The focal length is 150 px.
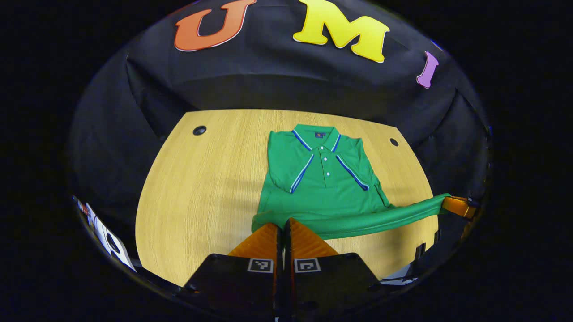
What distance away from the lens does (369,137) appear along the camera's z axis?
51.1 centimetres

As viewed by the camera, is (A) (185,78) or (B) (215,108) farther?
(B) (215,108)

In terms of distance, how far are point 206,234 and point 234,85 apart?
1.736 feet

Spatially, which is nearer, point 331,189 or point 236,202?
point 236,202

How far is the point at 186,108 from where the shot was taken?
47.3 centimetres

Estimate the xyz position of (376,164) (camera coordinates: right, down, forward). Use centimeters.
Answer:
(30.9, -0.3, 41.9)

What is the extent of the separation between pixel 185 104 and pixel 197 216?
1.695 ft

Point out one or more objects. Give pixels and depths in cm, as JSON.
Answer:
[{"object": "wooden table", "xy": [202, 188], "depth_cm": 31.4}, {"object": "green polo shirt", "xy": [322, 179], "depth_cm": 36.7}]

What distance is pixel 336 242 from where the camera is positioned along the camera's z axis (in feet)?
0.863

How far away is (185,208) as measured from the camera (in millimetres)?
272

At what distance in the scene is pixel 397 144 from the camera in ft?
1.670

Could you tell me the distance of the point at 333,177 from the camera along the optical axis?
37.4 centimetres

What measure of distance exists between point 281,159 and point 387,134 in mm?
538

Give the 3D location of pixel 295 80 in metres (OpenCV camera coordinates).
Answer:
(0.036, -0.336, 0.418)

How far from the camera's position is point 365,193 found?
0.344 metres

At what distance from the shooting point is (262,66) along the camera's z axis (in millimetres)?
366

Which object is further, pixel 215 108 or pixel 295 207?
pixel 215 108

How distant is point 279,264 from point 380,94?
0.690 meters
